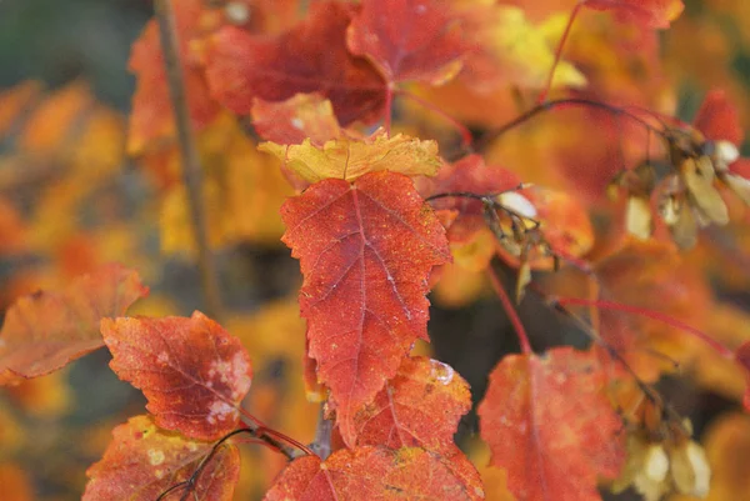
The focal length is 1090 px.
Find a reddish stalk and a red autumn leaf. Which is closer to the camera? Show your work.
Reddish stalk: at (651, 316), depth ≈ 34.3 cm
Red autumn leaf: at (364, 279), depth ≈ 26.8 cm
Comparison: 26.8 < 34.3
Closer: red autumn leaf
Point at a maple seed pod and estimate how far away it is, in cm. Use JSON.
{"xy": [704, 189], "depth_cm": 30.6}
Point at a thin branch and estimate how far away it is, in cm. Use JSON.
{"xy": [556, 105], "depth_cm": 36.5}
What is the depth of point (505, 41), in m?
0.375
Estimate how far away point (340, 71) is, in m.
0.345
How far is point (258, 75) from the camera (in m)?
0.342
